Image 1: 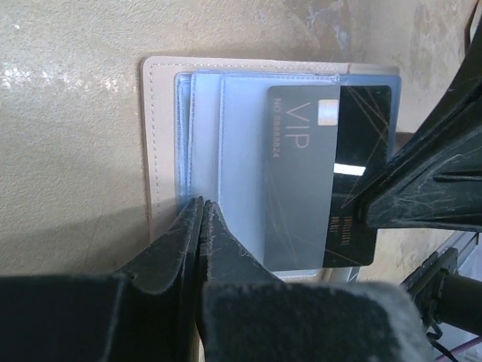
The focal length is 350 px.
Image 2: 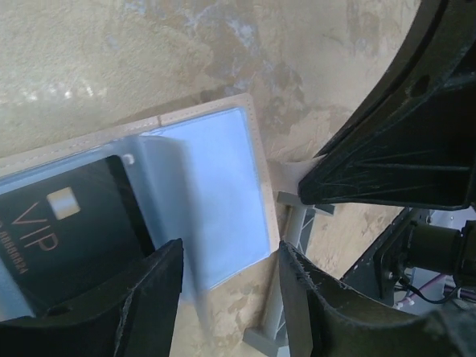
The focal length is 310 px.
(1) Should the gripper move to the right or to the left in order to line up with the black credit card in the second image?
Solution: left
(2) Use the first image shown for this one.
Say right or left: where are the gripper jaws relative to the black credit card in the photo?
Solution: left
